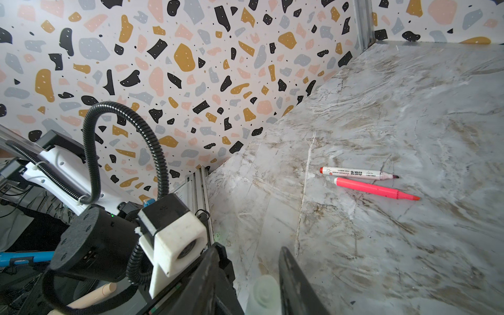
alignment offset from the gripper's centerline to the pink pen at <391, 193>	right by 23.5 centimeters, down by 9.2 centimeters
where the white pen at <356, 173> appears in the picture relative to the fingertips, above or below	above
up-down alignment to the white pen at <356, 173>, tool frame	down by 9.2 centimeters
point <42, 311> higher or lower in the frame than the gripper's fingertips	lower
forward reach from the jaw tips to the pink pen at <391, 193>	16.7 centimeters
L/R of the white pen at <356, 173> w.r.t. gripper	right
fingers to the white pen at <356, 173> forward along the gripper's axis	22.3 centimeters
